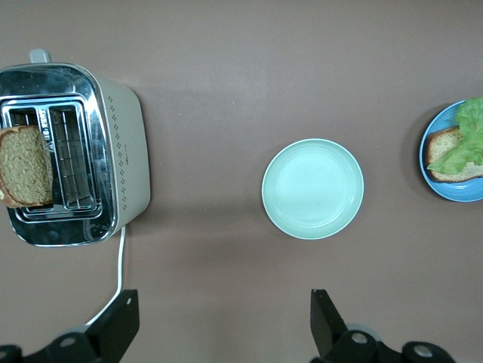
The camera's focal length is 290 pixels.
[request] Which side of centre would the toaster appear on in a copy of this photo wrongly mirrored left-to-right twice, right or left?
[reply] left
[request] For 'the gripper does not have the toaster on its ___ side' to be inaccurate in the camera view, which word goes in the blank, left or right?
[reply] left
